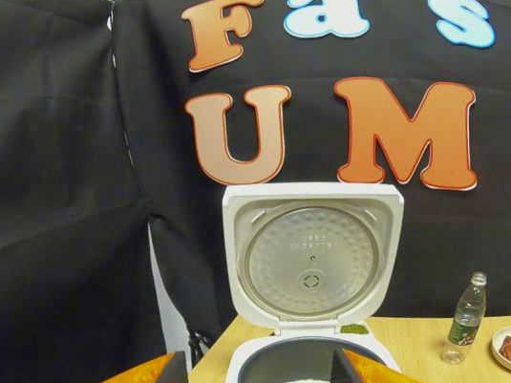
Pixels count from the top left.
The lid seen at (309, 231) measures 23.8 cm across.
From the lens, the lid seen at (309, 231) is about 40.3 cm away.
